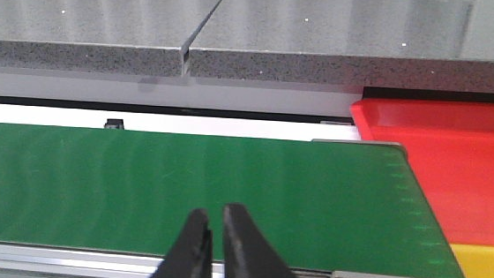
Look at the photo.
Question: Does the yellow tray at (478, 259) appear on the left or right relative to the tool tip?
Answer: right

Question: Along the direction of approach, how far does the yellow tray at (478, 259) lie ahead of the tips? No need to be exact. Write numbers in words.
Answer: seventeen centimetres

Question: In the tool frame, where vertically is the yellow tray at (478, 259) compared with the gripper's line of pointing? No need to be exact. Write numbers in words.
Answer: fourteen centimetres down

